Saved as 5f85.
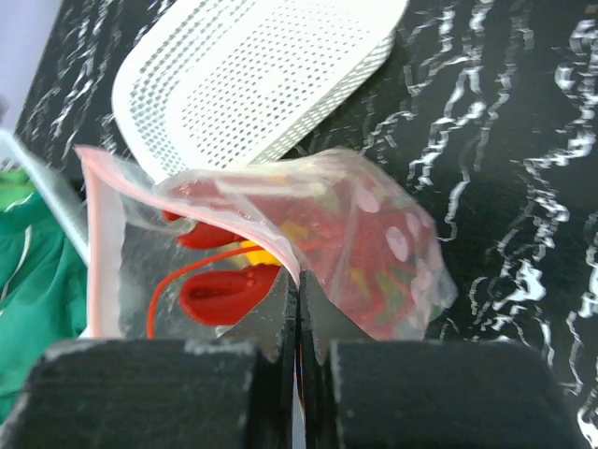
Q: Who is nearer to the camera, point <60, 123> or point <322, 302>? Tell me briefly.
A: Point <322, 302> is nearer.
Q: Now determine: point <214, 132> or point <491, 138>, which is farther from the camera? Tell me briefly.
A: It's point <214, 132>.
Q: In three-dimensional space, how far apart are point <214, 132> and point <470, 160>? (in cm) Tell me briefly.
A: My estimate is 33.0cm.
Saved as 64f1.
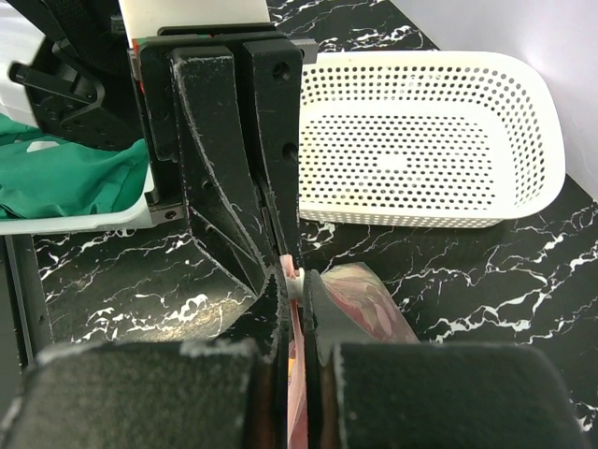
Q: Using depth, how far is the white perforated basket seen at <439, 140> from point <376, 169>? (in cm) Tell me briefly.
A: Around 10.2cm, point to point.
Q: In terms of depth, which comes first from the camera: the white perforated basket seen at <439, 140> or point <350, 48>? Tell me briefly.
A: The closer one is the white perforated basket seen at <439, 140>.
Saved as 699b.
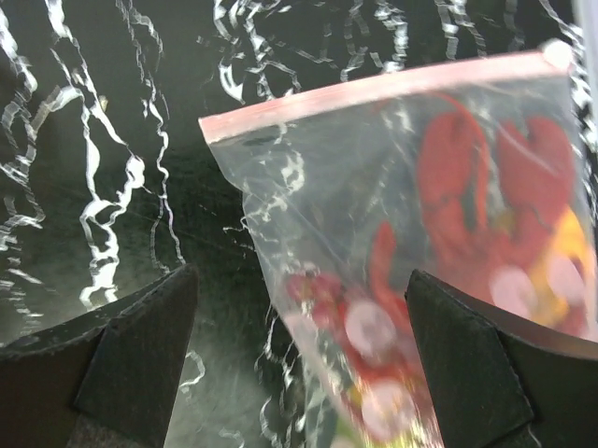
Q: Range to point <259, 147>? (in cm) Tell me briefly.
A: Depth: 25.6cm.
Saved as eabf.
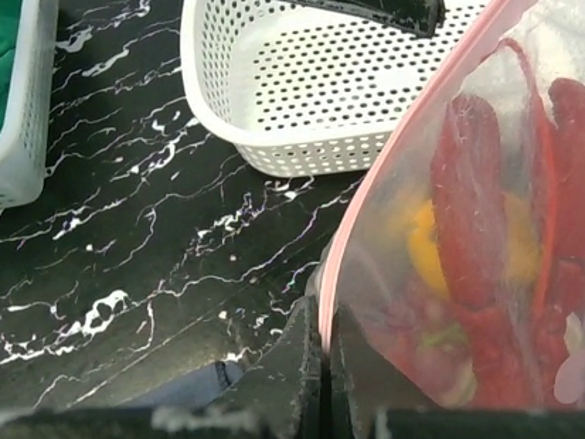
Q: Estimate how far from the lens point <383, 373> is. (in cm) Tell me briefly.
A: Point <383, 373> sits about 9.2cm away.
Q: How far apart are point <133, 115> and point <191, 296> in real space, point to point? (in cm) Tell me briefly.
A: Just about 20.5cm.
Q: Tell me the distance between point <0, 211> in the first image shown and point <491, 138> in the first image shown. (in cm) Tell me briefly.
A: Around 58.3cm.
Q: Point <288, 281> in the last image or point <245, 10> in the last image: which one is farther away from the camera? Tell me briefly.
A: That would be point <245, 10> in the last image.
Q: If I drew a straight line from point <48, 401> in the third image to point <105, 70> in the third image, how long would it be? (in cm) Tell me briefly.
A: Roughly 23.8cm in a straight line.
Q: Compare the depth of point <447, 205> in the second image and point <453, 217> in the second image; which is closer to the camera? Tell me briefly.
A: It's point <453, 217> in the second image.
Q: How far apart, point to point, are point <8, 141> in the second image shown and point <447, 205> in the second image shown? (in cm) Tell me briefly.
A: It's about 56.6cm.
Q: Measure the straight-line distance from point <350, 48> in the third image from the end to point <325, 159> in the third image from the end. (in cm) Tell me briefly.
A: roughly 23.1cm
